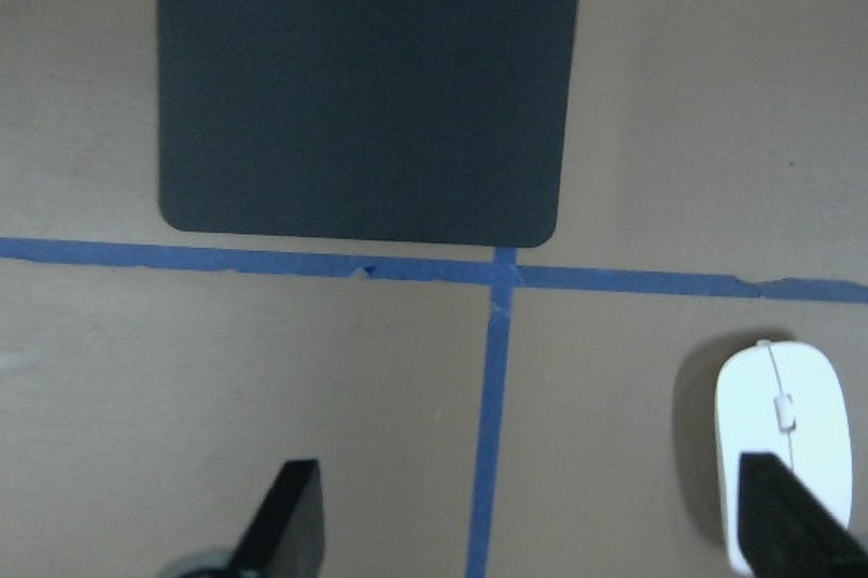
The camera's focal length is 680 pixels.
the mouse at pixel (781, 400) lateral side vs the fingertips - right
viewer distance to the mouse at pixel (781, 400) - 29 centimetres
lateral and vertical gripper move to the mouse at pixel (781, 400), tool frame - right: 12 centimetres, down: 3 centimetres
